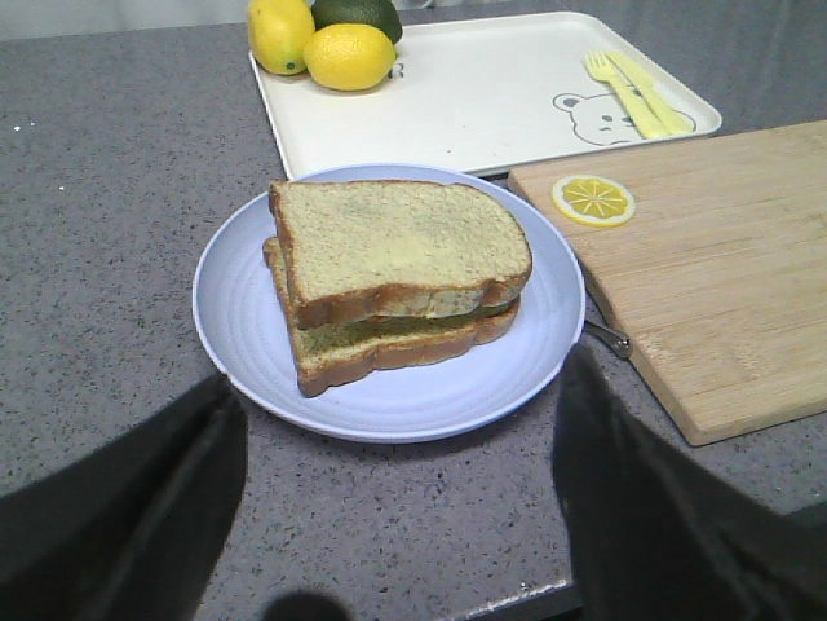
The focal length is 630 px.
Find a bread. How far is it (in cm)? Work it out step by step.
Pixel: (392, 249)
Edges: (284, 255), (524, 236)
Apparent size = sqrt((524 - 284)^2 + (255 - 236)^2) = 241 px
Actual size: about 14.0 cm
Depth = focal length * actual size / apparent size = 630 * 14.0 / 241 = 36.6 cm
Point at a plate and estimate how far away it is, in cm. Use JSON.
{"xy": [418, 404], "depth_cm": 33.5}
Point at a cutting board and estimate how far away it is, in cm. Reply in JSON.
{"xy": [713, 277], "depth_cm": 41.2}
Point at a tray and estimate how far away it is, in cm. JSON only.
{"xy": [483, 96], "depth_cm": 59.0}
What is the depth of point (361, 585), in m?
0.269
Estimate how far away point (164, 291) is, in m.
0.392
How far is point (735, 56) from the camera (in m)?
0.685
